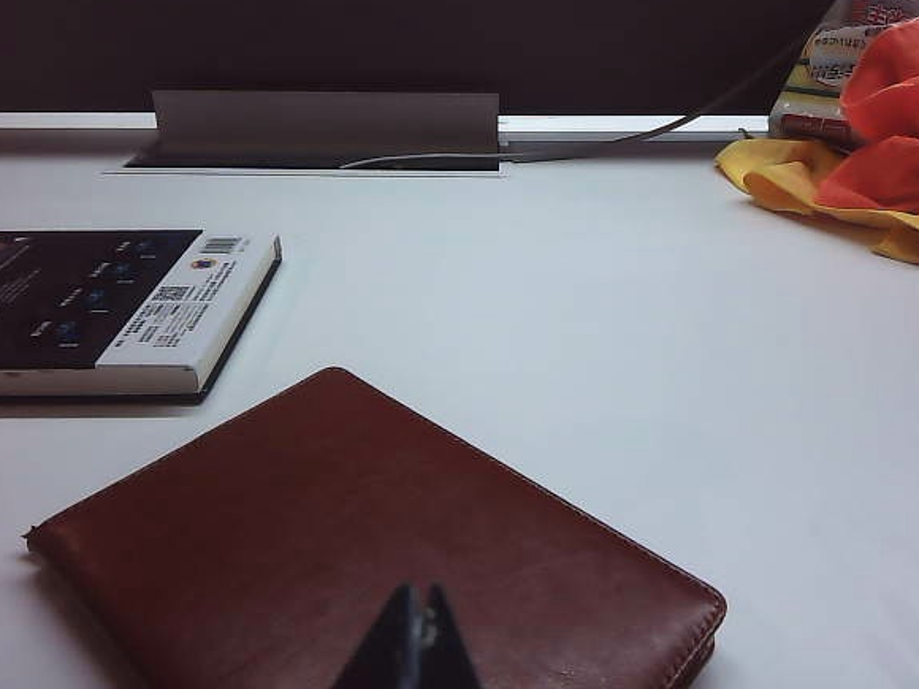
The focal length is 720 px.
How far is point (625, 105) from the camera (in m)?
0.778
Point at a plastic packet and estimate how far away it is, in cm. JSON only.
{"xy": [877, 0], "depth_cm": 68.1}
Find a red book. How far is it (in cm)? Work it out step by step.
Location: (360, 531)
Edges: (34, 528), (610, 528)
Size in the image = 610 - 34 = 576 px
Actual size ≈ 22.5 cm
Depth = focal length × actual size / size in the image = 720 × 22.5 / 576 = 28.1 cm
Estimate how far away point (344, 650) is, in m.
0.233
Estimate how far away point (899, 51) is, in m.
0.615
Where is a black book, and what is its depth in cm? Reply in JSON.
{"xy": [100, 300], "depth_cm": 43.5}
